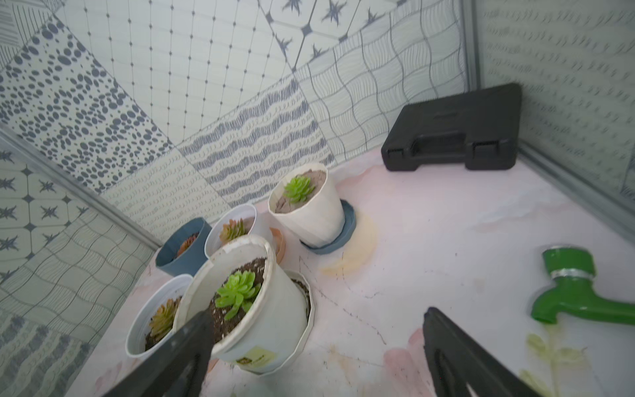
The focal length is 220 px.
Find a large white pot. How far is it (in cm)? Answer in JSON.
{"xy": [316, 222], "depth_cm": 40.8}
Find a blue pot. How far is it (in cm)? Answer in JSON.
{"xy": [186, 265], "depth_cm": 48.9}
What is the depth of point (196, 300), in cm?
35.2
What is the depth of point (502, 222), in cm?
33.7
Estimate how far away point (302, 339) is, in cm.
34.2
